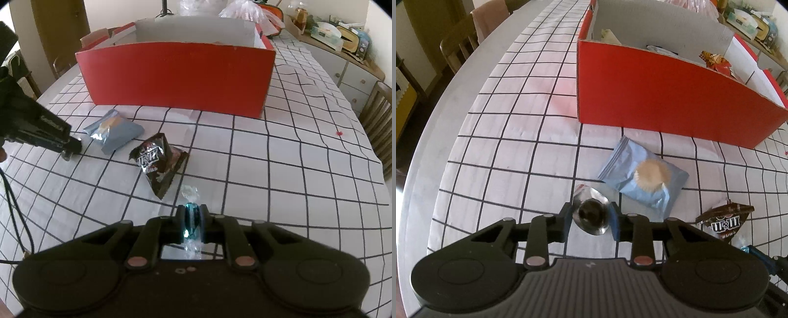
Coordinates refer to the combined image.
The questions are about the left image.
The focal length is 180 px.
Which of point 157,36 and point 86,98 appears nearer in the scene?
point 86,98

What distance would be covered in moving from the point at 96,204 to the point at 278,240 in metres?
0.176

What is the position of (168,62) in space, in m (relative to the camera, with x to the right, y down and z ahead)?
(-0.029, -0.124, 0.191)

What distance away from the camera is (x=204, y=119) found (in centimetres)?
24.2

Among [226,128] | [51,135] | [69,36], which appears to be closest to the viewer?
[51,135]

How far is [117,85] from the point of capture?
0.769 feet

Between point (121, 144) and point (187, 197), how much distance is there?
4.20 inches

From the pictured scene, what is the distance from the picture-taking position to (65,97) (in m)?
0.310

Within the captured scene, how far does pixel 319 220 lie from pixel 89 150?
29.2cm

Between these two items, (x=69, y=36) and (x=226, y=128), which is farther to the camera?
(x=69, y=36)

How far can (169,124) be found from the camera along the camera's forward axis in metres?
0.238

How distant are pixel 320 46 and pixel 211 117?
75.9 centimetres

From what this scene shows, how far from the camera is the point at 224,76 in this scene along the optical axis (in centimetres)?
19.6

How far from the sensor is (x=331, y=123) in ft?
0.797

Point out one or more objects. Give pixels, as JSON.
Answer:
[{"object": "clear twisted wrapper", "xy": [192, 217]}, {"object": "cluttered sideboard", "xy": [343, 32]}]

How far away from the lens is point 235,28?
0.943 ft

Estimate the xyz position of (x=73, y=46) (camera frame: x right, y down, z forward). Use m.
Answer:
(-0.554, -0.559, 0.568)

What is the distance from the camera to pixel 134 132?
222mm
